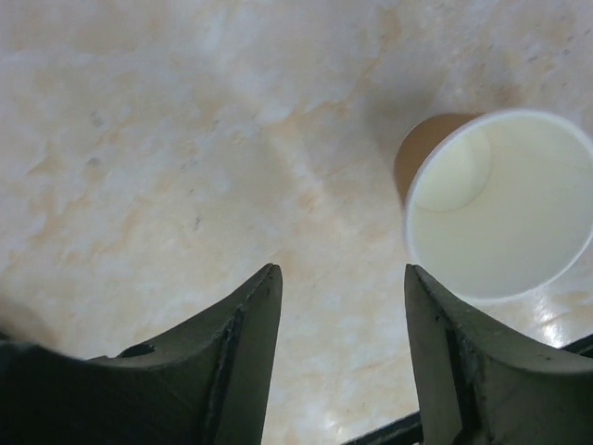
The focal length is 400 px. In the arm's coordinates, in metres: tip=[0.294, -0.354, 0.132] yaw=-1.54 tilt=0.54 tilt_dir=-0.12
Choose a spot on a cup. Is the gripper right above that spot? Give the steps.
Cup: pixel (500, 173)
Spot straight below the gripper: (326, 193)
Gap right in the image ~ 0.106 m
Gap up in the image ~ 0.015 m
Image right, in the arm's axes = (cos(yaw), sin(yaw)) = (cos(-1.54), sin(-1.54)) = (0.031, -1.000)
Image up, in the arm's axes = (-sin(yaw), cos(yaw)) = (1.000, 0.031)
Move = gap right * image right + gap up * image up = 0.106 * (0.031, -1.000) + 0.015 * (1.000, 0.031) = (0.018, -0.106) m
Target = tip + move = (0.294, -0.354) + (0.018, -0.106) = (0.312, -0.460) m
Distance to move = sqrt(0.018**2 + (-0.106)**2) = 0.108 m
Lined up (within 0.02 m)? 0.108 >= 0.02, so no
